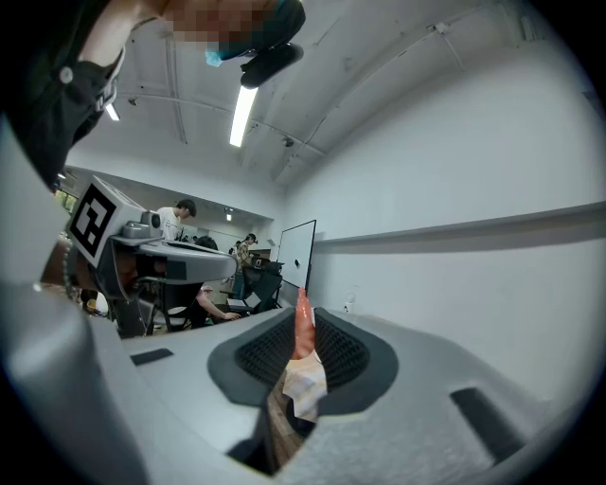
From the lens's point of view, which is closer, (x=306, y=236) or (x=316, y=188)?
(x=306, y=236)

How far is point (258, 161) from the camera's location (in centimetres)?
305.5

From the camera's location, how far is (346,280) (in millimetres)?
1525

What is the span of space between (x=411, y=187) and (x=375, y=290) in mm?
919

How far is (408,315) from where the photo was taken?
85.7 centimetres

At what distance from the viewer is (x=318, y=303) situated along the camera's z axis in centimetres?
187.1

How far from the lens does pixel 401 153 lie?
1.01m

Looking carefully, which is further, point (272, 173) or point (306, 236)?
point (272, 173)

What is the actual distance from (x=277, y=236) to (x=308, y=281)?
205.7 centimetres

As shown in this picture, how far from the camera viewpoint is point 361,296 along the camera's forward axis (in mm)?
1299

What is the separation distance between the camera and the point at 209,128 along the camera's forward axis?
2.16 metres

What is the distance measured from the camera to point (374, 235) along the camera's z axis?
1.19 meters

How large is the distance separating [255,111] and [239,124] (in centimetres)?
43.0

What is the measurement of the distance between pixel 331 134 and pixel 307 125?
44.6 centimetres

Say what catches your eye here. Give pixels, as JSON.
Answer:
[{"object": "shrimp", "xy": [304, 328]}]

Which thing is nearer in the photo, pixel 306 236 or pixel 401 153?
pixel 401 153

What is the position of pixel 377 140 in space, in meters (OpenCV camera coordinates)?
(0.781, -1.067, 1.263)

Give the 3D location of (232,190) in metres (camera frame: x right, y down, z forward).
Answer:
(-1.725, -1.162, 3.098)
